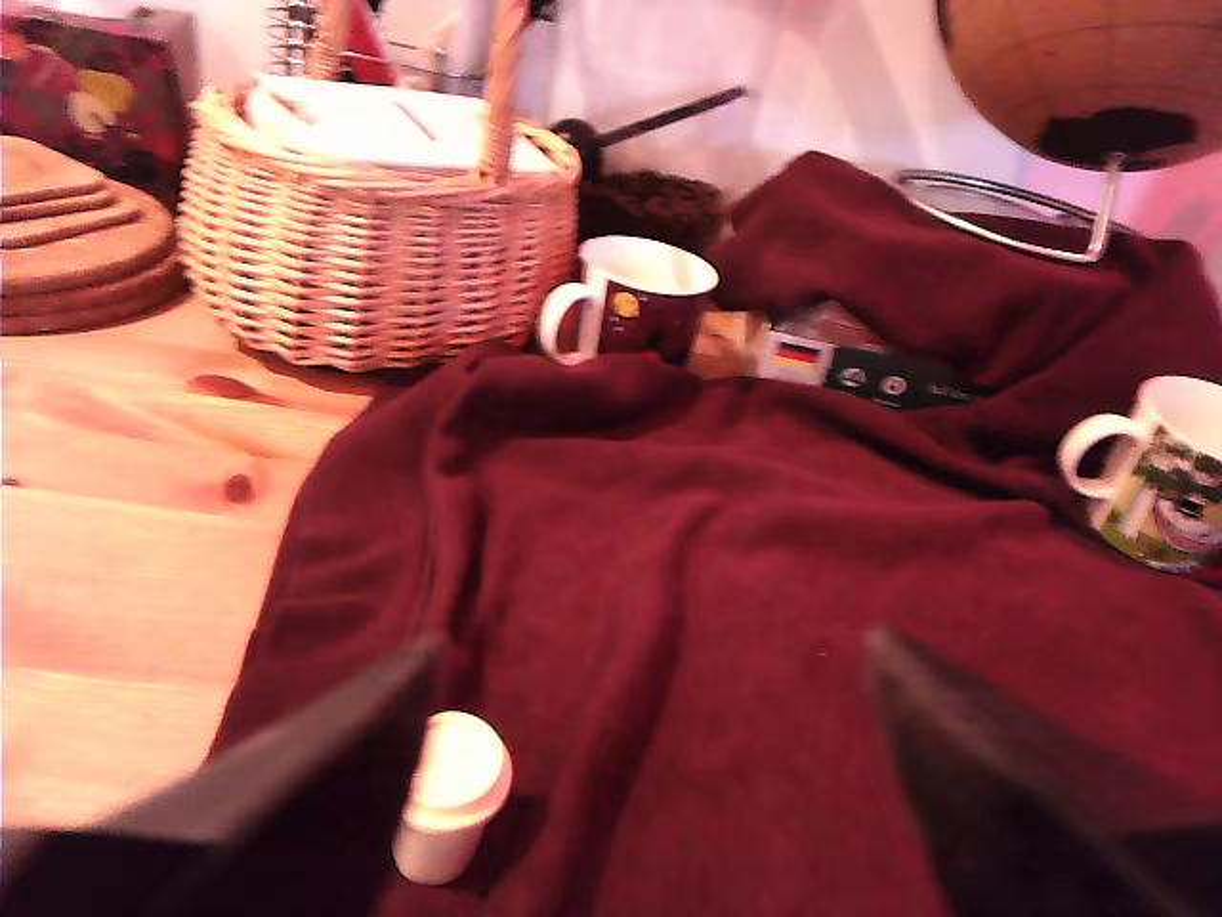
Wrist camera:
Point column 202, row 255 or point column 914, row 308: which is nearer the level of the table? Point column 202, row 255
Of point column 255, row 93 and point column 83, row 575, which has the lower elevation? Point column 83, row 575
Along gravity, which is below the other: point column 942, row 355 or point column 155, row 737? Point column 155, row 737
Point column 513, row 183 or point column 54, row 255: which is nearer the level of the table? Point column 54, row 255
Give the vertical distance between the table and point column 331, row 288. 5.9 centimetres
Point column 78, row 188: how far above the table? 4.2 centimetres
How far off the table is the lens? 25.9 centimetres
